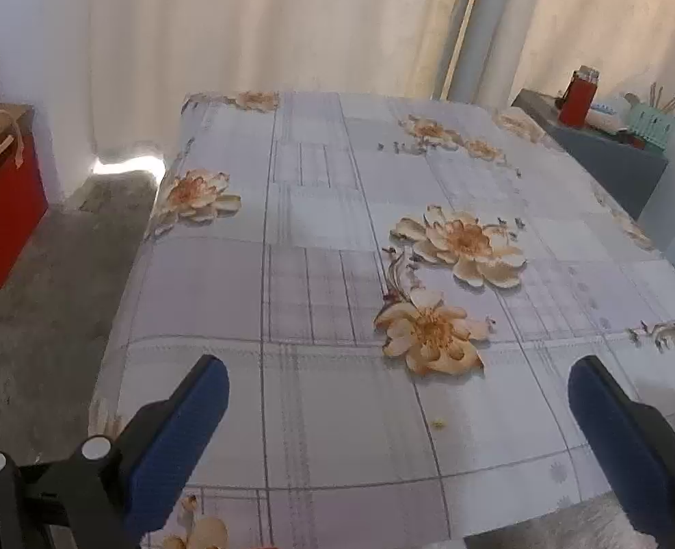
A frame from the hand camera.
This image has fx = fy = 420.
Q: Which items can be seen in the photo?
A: Floral-covered table, curtains, red container, light green basket, gripper fingers
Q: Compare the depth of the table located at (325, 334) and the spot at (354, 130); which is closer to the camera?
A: table located at (325, 334)
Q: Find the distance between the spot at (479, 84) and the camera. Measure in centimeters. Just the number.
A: 104.9
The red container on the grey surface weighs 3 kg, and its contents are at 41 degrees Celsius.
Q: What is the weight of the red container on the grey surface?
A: The red container weighs 3 kg.
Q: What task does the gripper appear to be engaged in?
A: The gripper is held open over the flower-patterned surface, but no specific task is evident.
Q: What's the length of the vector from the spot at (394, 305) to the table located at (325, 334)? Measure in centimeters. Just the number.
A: 6.3
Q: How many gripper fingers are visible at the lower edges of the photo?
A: Two gripper fingers
